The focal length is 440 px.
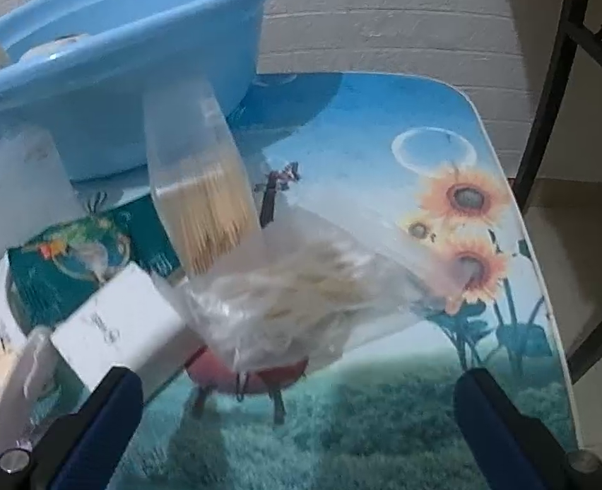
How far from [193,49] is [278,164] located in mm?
79

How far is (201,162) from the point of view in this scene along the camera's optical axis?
145 millimetres

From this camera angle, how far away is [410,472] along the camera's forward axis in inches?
4.85

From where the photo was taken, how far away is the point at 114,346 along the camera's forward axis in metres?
0.134

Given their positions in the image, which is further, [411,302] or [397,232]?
[397,232]

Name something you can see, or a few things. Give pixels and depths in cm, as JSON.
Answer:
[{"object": "green packet", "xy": [78, 261], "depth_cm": 16.8}, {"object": "blue basin", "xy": [107, 56], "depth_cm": 16.7}, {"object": "toothpick bag", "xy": [205, 205], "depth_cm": 14.7}, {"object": "white box", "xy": [124, 325], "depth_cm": 13.9}]

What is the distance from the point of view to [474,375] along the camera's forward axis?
0.097 metres

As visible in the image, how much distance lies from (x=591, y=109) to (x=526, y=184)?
0.794 feet

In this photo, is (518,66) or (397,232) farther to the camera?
(518,66)

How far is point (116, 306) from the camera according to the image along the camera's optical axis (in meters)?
0.144

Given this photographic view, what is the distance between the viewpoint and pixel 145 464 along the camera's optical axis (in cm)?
12.9

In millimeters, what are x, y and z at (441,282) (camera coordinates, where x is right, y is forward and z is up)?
(59, 175, -16)

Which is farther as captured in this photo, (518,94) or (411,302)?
(518,94)

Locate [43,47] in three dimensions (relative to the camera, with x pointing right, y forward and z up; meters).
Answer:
(-0.142, 0.190, 0.110)

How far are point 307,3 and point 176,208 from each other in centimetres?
64.8

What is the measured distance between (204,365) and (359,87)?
225mm

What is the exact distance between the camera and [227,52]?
0.221 m

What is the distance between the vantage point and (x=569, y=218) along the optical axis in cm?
90.0
